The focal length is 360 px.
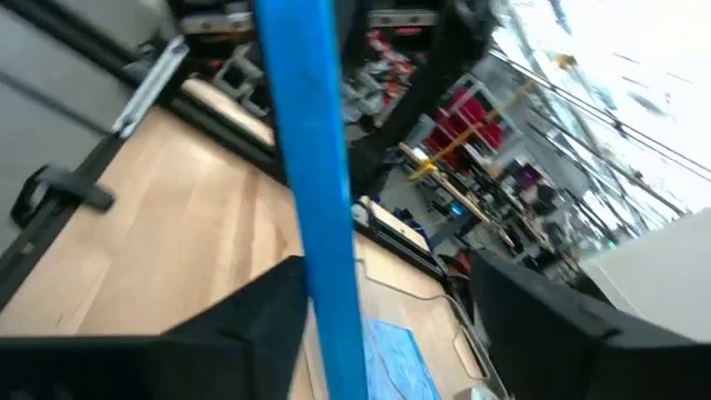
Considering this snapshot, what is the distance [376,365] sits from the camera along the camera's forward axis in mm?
488

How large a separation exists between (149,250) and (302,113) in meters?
0.349

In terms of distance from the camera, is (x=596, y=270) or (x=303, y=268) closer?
(x=303, y=268)

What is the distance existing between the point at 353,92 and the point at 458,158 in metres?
2.773

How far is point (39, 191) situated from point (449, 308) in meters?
0.767

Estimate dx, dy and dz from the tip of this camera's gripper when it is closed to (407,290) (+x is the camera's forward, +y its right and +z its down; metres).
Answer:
(0.626, 0.090, 0.161)

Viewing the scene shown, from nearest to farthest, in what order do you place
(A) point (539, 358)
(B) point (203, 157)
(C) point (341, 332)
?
(A) point (539, 358) < (C) point (341, 332) < (B) point (203, 157)

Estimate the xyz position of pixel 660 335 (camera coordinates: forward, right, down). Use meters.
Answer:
(0.060, 0.051, 0.022)

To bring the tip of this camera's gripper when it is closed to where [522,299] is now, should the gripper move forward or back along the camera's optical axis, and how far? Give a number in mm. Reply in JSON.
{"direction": "back", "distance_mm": 31}

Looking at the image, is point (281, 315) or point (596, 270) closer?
point (281, 315)

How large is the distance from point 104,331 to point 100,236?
9.4cm

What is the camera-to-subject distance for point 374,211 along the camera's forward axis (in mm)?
883

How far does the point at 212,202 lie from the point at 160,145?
0.104 metres

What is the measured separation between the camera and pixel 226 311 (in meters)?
0.067

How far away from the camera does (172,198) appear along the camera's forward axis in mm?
428

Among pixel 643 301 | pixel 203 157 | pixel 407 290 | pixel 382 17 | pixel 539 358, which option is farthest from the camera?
pixel 407 290

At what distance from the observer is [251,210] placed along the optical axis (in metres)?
0.531

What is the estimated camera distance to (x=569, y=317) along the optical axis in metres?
0.066

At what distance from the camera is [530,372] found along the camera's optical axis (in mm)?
76

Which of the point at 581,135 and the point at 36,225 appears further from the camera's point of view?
the point at 581,135

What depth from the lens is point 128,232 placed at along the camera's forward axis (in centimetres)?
35.2

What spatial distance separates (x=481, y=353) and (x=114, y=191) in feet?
2.354

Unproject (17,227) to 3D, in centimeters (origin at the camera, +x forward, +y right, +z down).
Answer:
(28.3, -26.9, 2.0)

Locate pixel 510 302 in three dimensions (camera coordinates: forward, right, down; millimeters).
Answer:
(83, 35, 23)

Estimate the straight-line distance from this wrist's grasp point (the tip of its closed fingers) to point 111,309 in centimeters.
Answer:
28.7

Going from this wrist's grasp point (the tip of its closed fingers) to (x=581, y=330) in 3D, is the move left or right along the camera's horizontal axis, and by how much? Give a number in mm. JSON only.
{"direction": "right", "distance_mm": 28}

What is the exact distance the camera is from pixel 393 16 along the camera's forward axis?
0.819 ft
